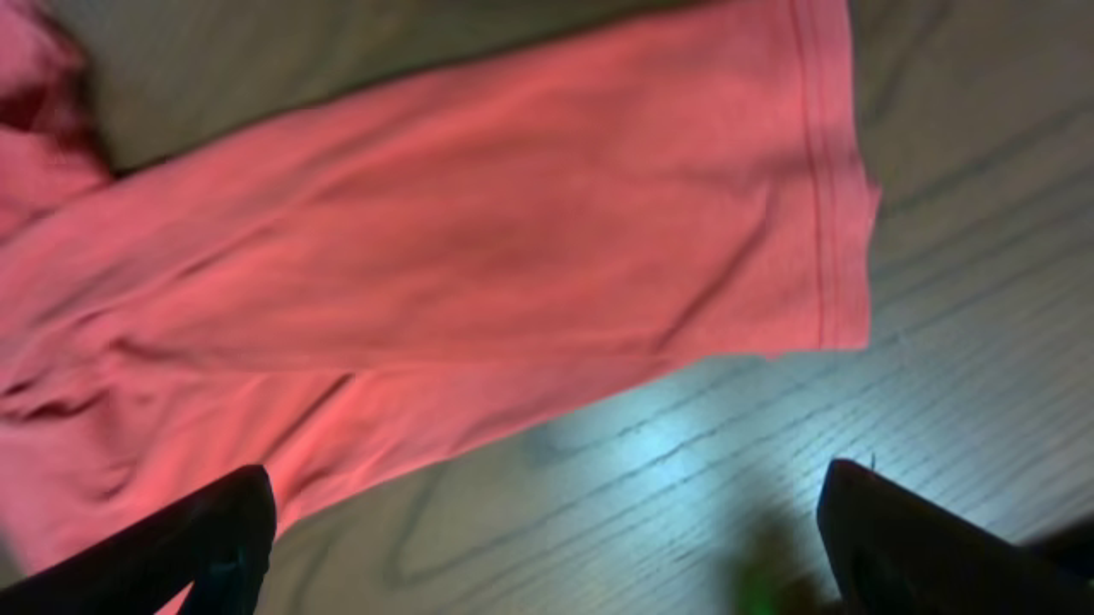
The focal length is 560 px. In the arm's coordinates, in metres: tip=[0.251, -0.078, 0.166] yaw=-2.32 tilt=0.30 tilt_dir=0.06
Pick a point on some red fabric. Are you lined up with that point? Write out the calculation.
Red fabric: pixel (564, 216)
Spot straight below the gripper: (627, 298)
Error right in the image ~ -0.030 m
Error up in the image ~ 0.039 m
Image right, in the arm's axes = (cos(yaw), sin(yaw)) = (cos(-2.32), sin(-2.32)) = (-0.681, -0.732)
Image up, in the arm's axes = (-sin(yaw), cos(yaw)) = (0.732, -0.681)
Move = error right * image right + error up * image up = -0.030 * (-0.681, -0.732) + 0.039 * (0.732, -0.681) = (0.049, -0.005) m
Goal = tip + move = (0.251, -0.078) + (0.049, -0.005) = (0.300, -0.083) m
Distance to move = sqrt(0.049**2 + (-0.005)**2) = 0.049 m
Lined up (within 0.02 m)? 0.049 >= 0.02, so no
